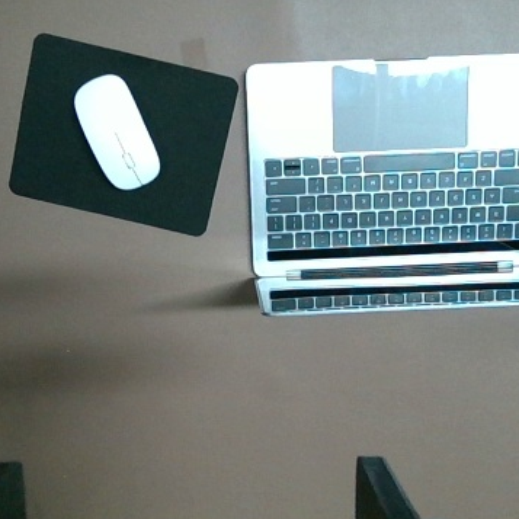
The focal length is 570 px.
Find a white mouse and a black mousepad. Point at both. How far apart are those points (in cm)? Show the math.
White mouse: at (115, 130), depth ≈ 54.3 cm
Black mousepad: at (186, 103), depth ≈ 56.1 cm
Offset in the image plane ≈ 7.4 cm
Depth offset = 56.1 - 54.3 = 1.8 cm
Distance = √(offset in the image plane² + depth offset²) = √(7.4² + 1.8²) = 7.6 cm
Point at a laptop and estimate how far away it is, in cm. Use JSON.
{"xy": [400, 173], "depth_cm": 56.4}
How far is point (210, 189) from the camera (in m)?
0.575
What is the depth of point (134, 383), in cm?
60.8
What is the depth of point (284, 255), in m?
0.579
